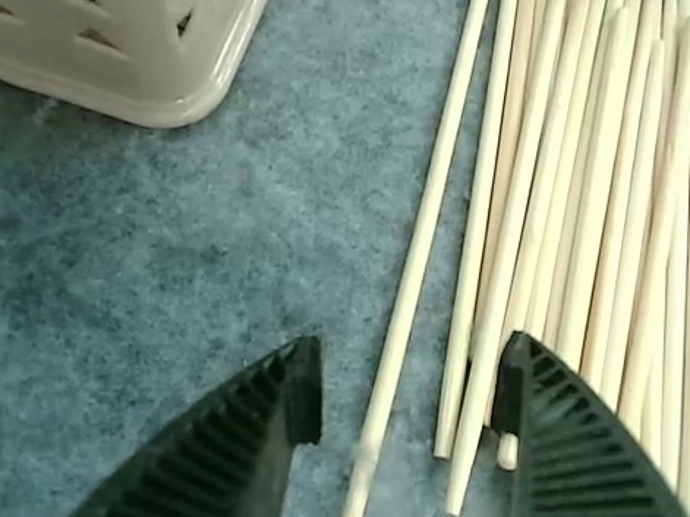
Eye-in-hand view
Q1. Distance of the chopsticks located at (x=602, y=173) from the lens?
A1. 20 centimeters.

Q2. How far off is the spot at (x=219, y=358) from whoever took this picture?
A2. 17 centimeters.

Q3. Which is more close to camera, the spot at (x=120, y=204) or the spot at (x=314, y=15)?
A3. The spot at (x=120, y=204).

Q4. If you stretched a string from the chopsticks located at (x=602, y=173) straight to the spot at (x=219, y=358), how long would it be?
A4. 12 centimeters.

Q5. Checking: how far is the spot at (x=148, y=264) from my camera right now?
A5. 18 centimeters.

